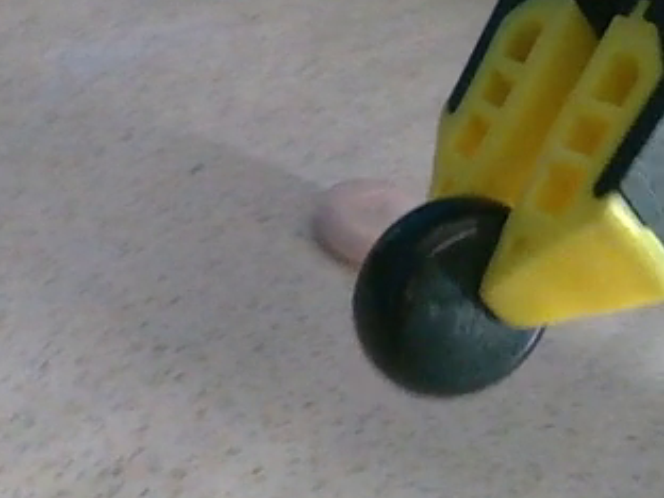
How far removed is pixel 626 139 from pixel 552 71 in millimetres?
34

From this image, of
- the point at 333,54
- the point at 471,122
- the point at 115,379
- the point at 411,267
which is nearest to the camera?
the point at 411,267

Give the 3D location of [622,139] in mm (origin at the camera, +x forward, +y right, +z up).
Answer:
(170, 55, 20)

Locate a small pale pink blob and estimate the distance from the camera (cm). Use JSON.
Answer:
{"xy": [356, 218], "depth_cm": 37.8}

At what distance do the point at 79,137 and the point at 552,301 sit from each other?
274mm

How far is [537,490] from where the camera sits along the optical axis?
316 mm

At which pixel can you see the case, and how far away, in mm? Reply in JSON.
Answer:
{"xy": [443, 307], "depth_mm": 189}

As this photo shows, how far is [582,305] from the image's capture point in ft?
0.621

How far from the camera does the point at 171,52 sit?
1.576 feet

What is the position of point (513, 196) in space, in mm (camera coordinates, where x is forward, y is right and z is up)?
(203, 42, 12)

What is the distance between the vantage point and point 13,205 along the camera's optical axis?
344 millimetres

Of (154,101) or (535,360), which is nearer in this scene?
(535,360)

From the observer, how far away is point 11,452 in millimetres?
255

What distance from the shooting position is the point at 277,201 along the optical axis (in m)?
0.404

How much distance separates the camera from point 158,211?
370 millimetres

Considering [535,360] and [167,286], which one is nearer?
[167,286]

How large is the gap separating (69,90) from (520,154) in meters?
0.290

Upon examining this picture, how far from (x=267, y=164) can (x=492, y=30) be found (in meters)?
0.223

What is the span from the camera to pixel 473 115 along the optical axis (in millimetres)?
209
